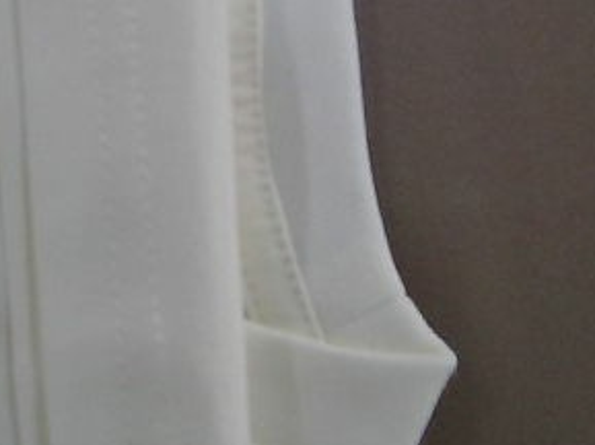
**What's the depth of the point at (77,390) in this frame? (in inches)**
Maybe 6.2 inches.

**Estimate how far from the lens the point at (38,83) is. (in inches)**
Depth: 6.3 inches.

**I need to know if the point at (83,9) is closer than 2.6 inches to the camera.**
No

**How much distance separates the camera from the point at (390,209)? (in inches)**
Estimated at 6.8 inches.

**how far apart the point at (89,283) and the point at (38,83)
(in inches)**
approx 1.4 inches

